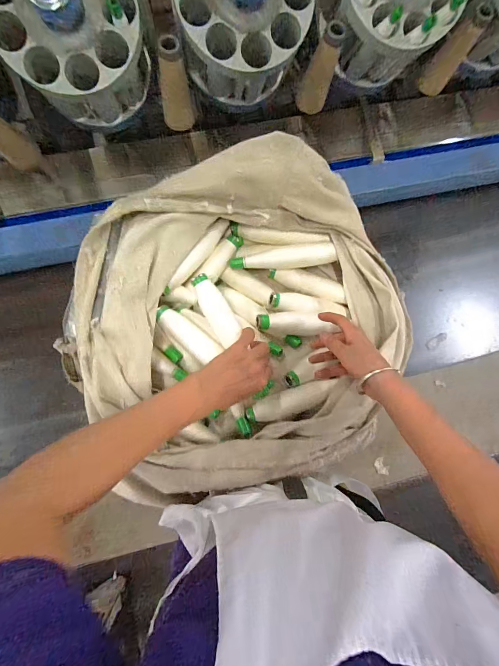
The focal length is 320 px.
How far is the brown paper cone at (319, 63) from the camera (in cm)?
65.4
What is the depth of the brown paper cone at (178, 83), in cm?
62.5
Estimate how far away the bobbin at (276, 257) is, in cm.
53.9
